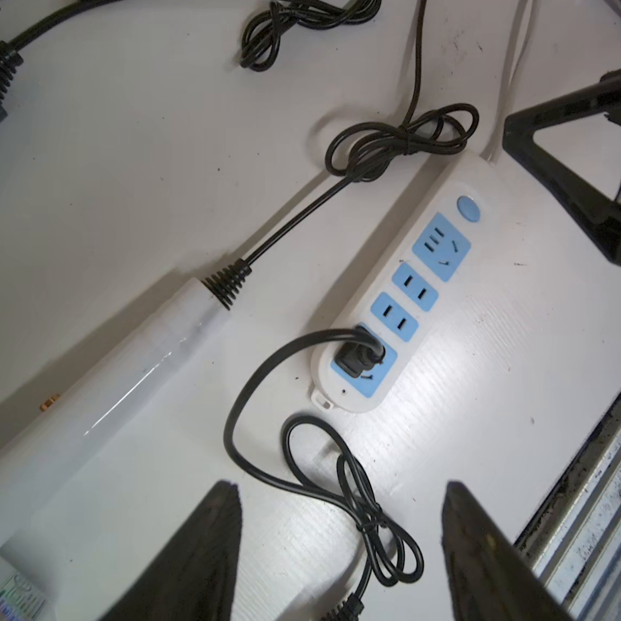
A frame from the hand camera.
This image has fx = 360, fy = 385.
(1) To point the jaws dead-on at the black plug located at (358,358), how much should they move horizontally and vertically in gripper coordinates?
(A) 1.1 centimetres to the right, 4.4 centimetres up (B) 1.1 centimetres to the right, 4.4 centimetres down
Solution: (B) 1.1 centimetres to the right, 4.4 centimetres down
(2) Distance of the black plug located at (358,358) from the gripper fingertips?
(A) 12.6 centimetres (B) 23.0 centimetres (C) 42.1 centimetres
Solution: (A) 12.6 centimetres
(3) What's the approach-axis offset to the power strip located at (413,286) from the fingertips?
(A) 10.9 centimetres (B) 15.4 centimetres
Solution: (B) 15.4 centimetres
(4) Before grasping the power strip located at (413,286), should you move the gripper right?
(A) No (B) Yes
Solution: (B) Yes
